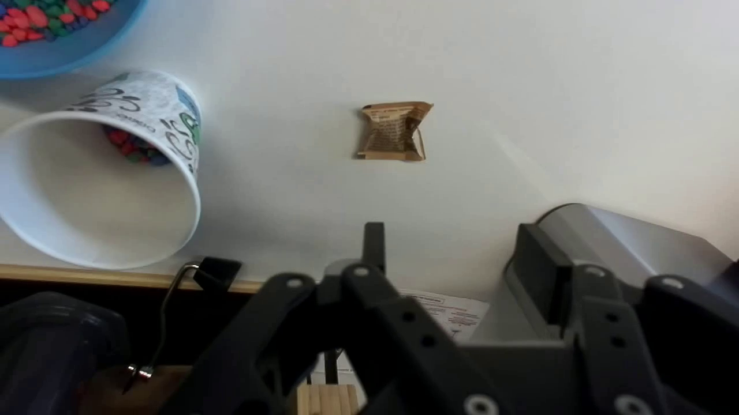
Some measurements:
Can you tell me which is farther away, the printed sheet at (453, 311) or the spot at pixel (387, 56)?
printed sheet at (453, 311)
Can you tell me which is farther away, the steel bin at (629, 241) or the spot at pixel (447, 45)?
steel bin at (629, 241)
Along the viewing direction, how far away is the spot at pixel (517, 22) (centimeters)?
30.4
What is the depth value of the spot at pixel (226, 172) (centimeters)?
33.5
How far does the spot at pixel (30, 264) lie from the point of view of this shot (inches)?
13.9
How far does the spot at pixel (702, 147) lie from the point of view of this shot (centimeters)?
39.8
